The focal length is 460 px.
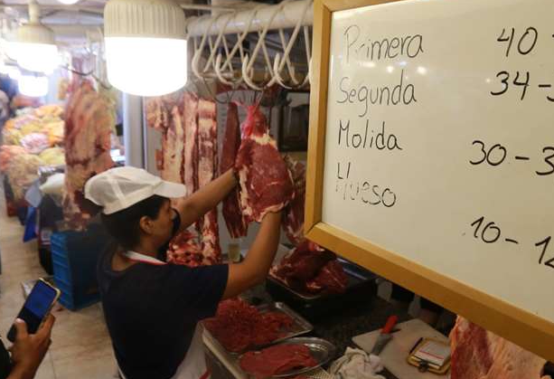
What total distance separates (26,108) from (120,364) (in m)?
10.2

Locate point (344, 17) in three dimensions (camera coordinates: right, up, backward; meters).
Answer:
(0.13, 0.34, -0.92)

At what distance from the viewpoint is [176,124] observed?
8.64 feet

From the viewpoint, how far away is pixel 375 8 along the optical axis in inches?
33.3

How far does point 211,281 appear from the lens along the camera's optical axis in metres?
1.65

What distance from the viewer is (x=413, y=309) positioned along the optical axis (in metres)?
4.39

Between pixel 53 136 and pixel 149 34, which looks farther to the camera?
pixel 53 136

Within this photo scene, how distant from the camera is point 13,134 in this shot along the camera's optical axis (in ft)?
25.5

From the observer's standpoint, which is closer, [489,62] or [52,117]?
[489,62]

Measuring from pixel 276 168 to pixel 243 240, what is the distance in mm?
2430

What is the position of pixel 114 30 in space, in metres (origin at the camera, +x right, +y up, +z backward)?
(-0.44, 0.43, -1.25)

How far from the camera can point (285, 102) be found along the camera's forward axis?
2801mm

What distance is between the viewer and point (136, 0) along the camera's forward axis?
1.26 meters

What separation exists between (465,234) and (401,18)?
38 centimetres

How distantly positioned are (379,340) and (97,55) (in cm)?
350

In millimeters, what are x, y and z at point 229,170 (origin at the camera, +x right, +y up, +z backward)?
(-215, 85, -2064)

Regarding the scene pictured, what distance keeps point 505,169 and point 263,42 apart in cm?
114

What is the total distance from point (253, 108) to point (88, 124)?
81.9 inches

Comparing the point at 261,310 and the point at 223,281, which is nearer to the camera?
the point at 223,281

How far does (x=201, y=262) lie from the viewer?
95.7 inches

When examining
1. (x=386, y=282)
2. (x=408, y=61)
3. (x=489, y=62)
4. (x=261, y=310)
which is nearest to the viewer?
(x=489, y=62)

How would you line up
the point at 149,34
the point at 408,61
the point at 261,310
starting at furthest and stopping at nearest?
the point at 261,310
the point at 149,34
the point at 408,61

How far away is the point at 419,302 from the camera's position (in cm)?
392
